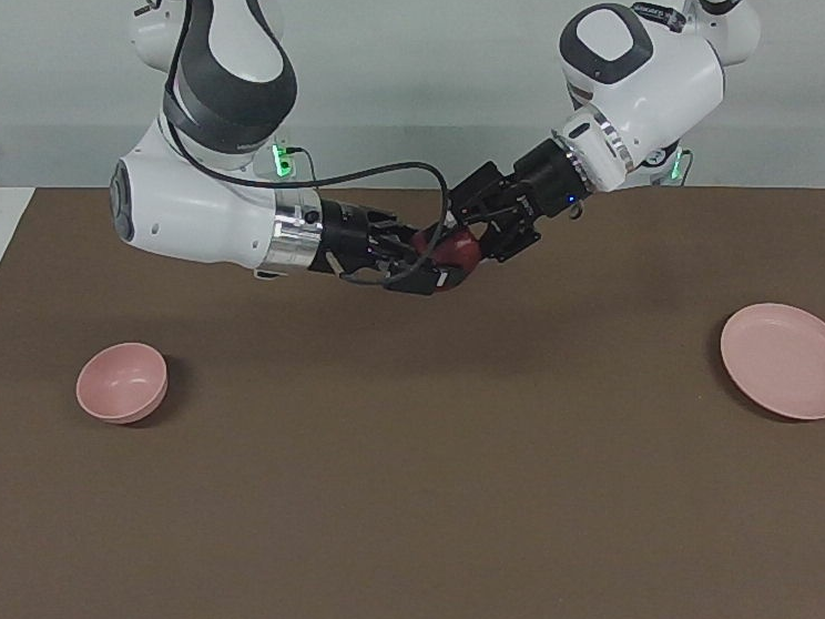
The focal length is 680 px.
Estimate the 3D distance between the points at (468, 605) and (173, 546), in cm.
37.7
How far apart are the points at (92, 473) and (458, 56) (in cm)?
132.5
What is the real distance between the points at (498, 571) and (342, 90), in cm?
137.9
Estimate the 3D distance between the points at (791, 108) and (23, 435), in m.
1.986
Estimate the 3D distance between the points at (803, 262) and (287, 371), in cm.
86.8
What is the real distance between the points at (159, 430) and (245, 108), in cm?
56.0
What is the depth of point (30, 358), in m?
1.017
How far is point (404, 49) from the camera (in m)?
1.731
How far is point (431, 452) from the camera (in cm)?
94.1
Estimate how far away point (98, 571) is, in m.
0.840
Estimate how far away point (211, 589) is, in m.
0.829
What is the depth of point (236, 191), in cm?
60.8
